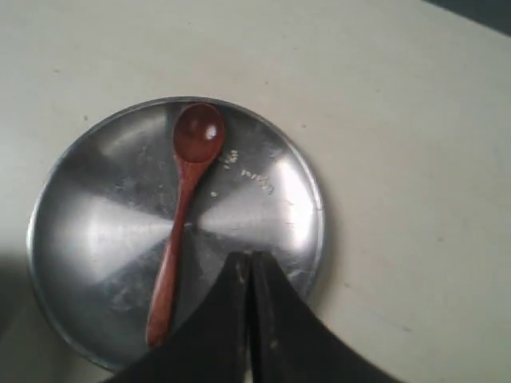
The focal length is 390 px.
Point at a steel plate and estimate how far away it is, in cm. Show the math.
Position in the image: (101, 221)
Opposite edges: (31, 274), (308, 166)
Size in the image = sqrt((308 - 31)**2 + (274 - 166)**2) = 297 px
Actual size ~ 20.0 cm
Distance = focal length * actual size / size in the image = 390 * 20.0 / 297 = 26.3 cm
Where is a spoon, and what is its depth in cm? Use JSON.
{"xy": [200, 129], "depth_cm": 30.2}
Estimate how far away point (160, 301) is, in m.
0.251
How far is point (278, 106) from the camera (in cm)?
33.4
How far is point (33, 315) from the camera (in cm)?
25.6
